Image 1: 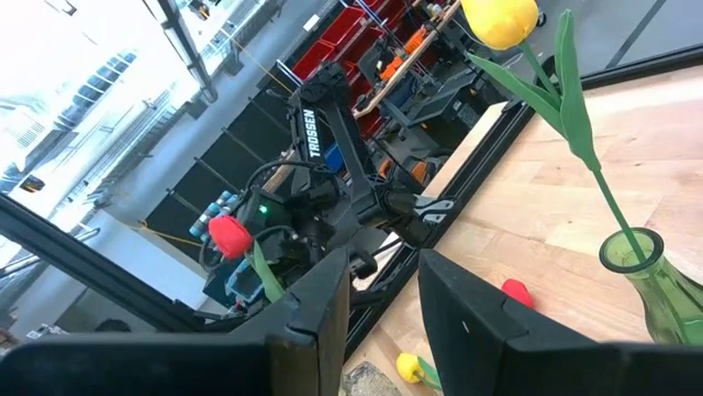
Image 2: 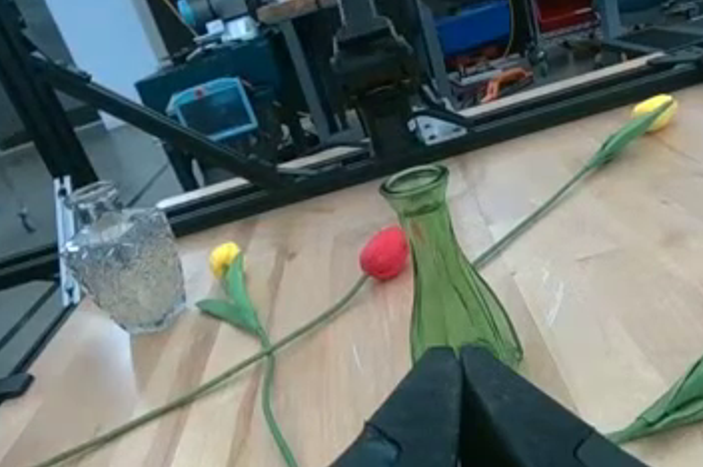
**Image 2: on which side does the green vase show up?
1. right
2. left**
1.

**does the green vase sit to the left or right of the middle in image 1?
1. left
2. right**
2.

